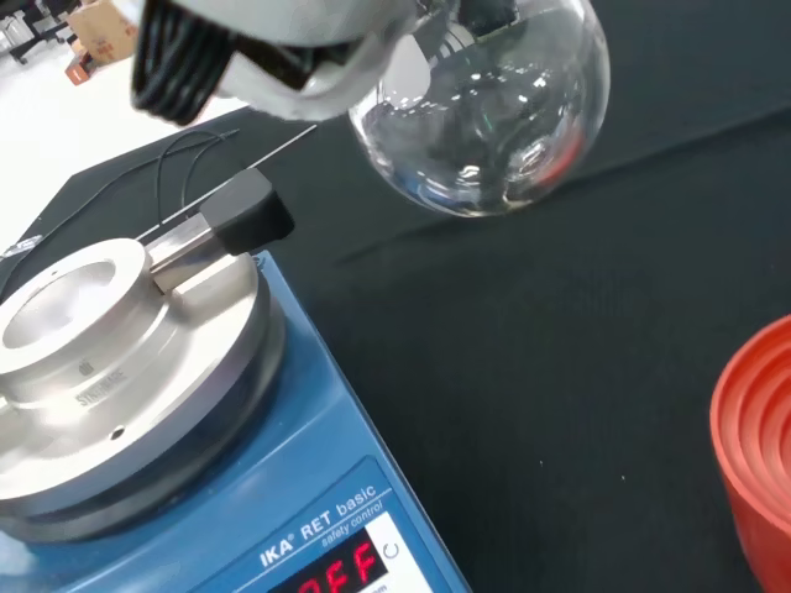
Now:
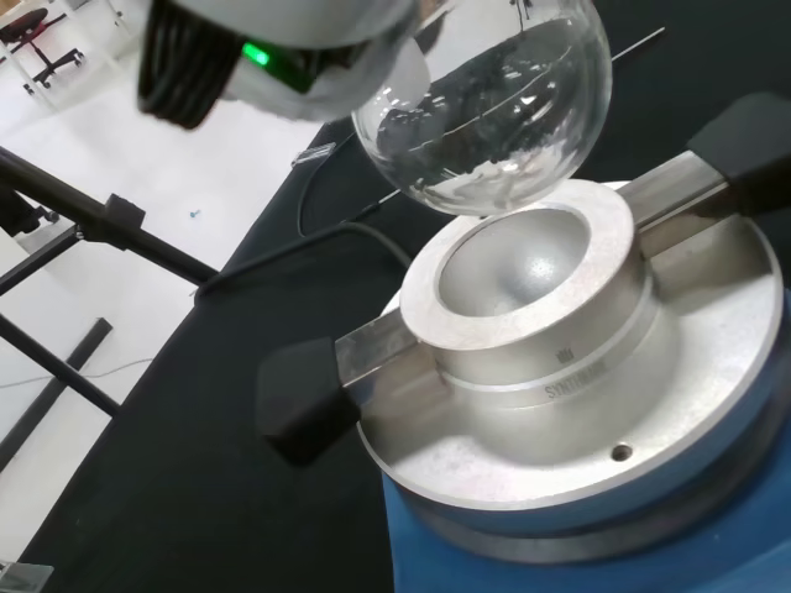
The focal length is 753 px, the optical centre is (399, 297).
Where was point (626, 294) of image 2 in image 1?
[136, 317]
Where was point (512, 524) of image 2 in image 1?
[43, 506]
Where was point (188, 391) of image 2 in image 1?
out of view
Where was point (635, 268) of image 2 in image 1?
[146, 295]
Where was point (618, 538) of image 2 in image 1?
[133, 504]
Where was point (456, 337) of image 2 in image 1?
[1, 365]
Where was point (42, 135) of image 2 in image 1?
out of view
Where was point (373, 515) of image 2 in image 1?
hidden
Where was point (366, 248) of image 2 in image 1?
hidden
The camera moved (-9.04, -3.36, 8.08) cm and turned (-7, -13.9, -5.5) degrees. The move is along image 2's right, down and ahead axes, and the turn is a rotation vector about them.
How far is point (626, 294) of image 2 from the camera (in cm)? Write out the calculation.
In image 1: (136, 317)
Lens distortion: small
With the camera's turn undone = (136, 317) rotated by (7, 13.9, 5.5) degrees = (331, 210)
Disparity in x = 331 − 626 = -295 px
Pixels from centre = 331 − 399 = -68 px
Depth = (focal length × move right − pixels from centre × move ahead) ÷ disparity = (753 × (-9.04) − (-68) × 8.08) ÷ (-295) = (-6807.12 − (-549.44)) ÷ (-295) = -6257.68 ÷ (-295) = 21.2 cm
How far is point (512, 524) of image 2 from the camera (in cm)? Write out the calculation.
In image 1: (43, 506)
Lens distortion: small
With the camera's turn undone = (43, 506) rotated by (7, 13.9, 5.5) degrees = (240, 374)
Disparity in x = 240 − 512 = -272 px
Pixels from centre = 240 − 399 = -159 px
Depth = (focal length × move right − pixels from centre × move ahead) ÷ disparity = (753 × (-9.04) − (-159) × 8.08) ÷ (-272) = (-6807.12 − (-1284.72)) ÷ (-272) = -5522.4 ÷ (-272) = 20.3 cm
